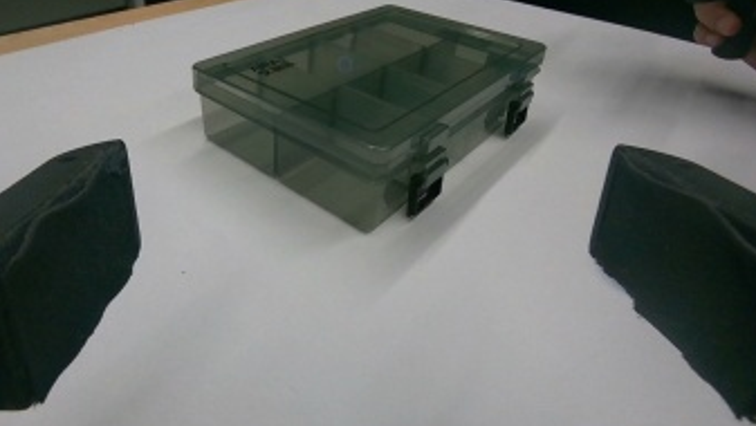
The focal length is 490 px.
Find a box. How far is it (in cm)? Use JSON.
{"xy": [355, 104], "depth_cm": 25.0}
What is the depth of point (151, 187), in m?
0.256
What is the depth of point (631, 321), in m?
0.203
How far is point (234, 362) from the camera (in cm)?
17.6
